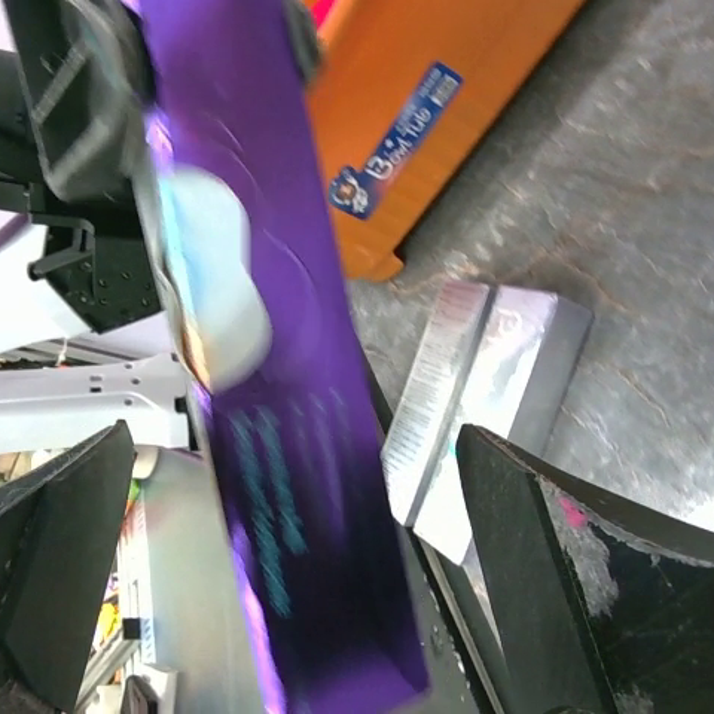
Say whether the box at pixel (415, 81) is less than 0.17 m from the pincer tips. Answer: No
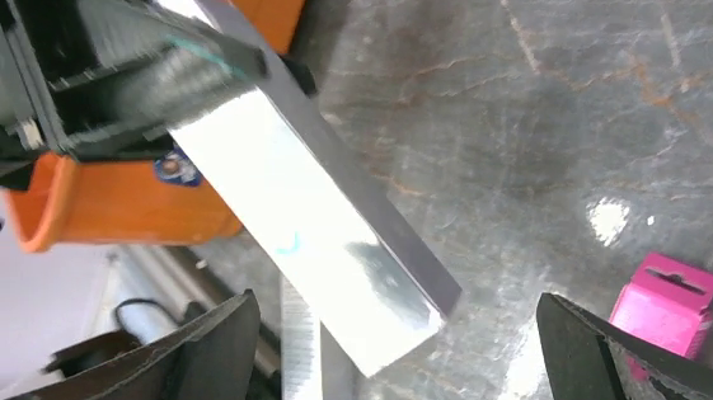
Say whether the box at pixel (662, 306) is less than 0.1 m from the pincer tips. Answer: No
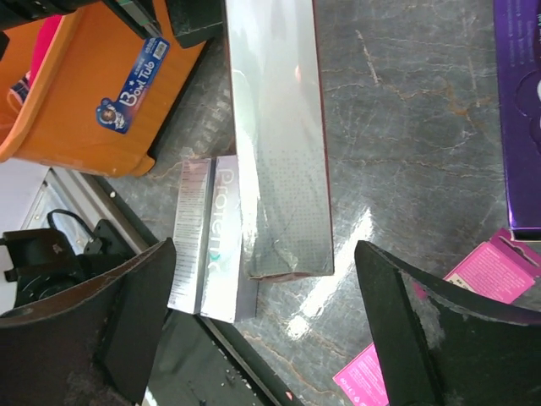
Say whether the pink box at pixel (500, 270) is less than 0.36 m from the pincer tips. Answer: Yes
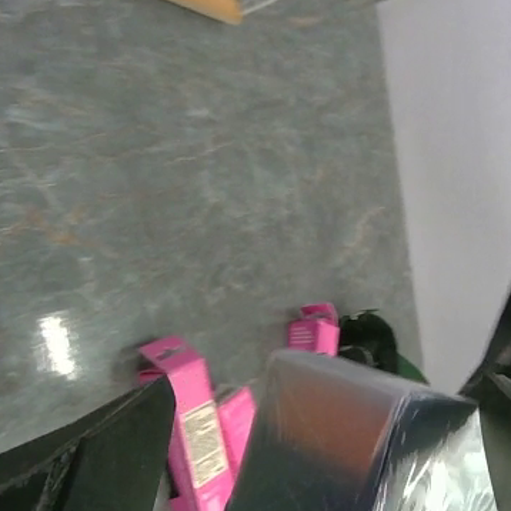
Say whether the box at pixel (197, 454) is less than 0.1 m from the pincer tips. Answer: No
